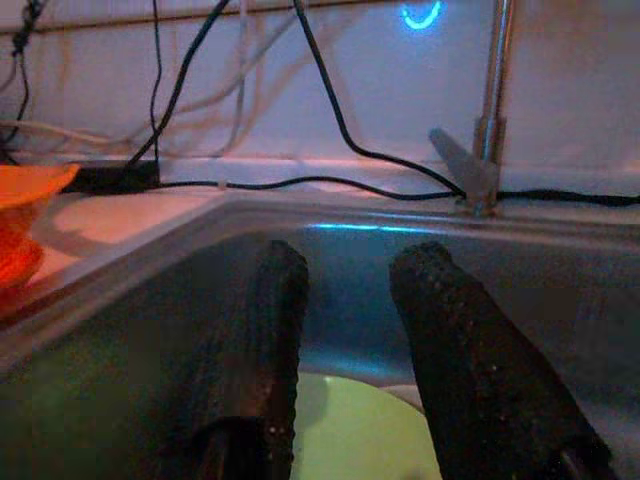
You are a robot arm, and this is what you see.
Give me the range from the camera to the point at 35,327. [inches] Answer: 9 in
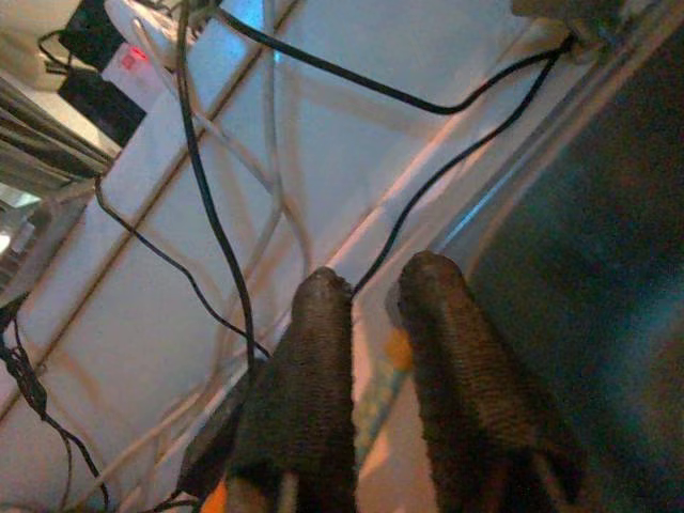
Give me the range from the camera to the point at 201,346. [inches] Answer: 16 in
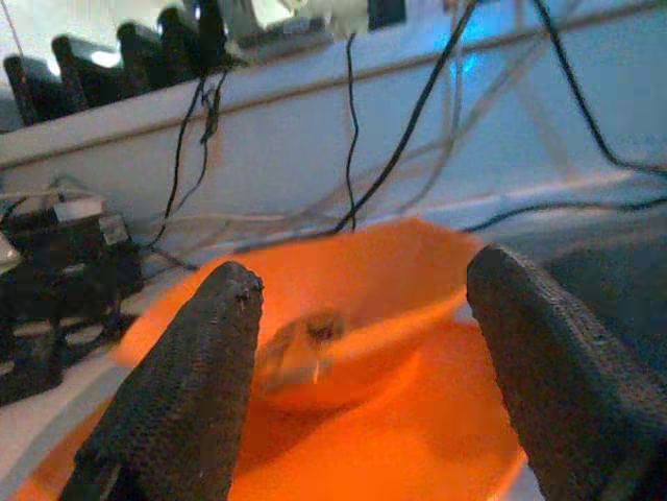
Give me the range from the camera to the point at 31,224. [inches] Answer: 19 in
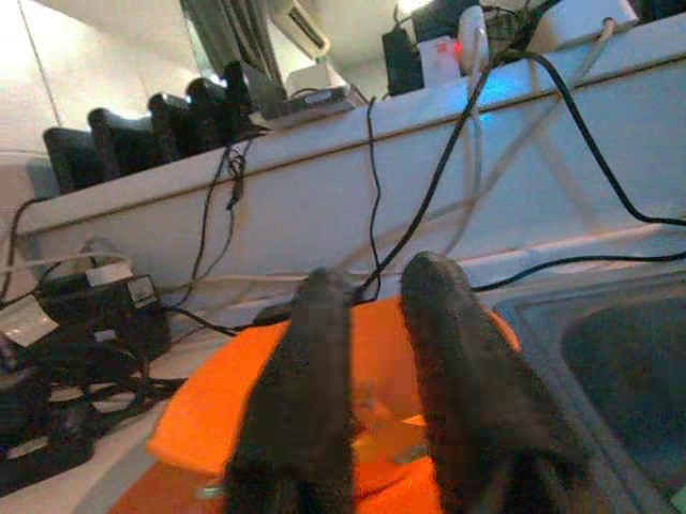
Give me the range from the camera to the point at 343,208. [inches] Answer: 20 in
